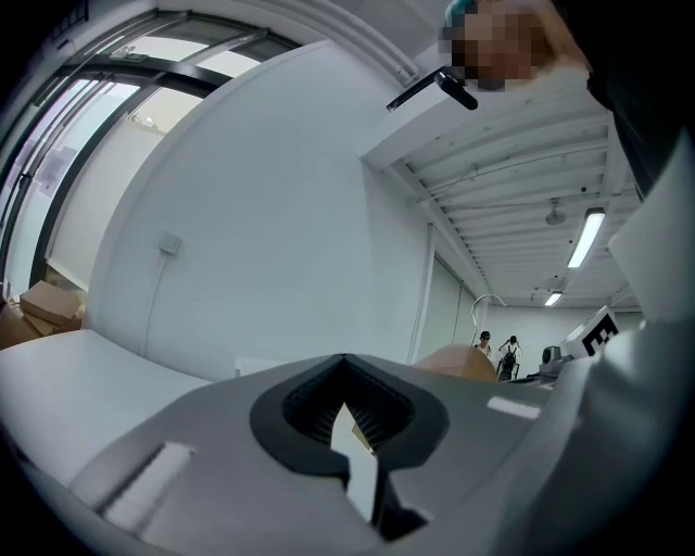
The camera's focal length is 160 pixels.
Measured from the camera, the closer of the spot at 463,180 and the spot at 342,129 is the spot at 342,129.
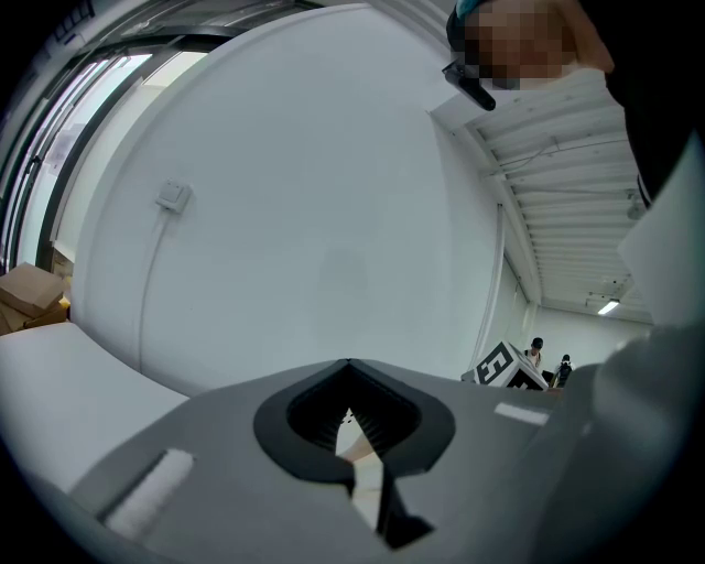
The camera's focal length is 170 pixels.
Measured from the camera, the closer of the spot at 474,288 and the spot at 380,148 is the spot at 380,148.
